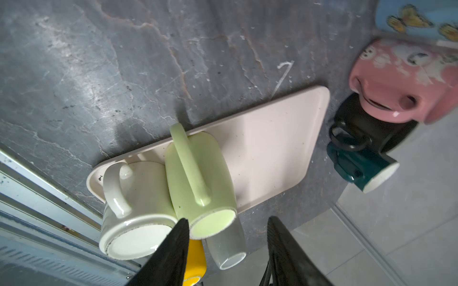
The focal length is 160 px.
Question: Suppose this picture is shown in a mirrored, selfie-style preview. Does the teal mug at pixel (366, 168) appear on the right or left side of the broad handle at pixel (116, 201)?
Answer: left

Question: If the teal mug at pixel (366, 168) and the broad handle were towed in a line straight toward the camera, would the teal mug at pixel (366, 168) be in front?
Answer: no

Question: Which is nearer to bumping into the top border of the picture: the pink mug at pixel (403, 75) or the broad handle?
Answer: the pink mug

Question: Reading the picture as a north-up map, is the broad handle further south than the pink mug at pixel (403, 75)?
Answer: yes

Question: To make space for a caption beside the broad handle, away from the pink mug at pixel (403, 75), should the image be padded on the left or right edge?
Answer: left

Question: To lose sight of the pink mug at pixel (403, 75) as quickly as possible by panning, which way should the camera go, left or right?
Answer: left

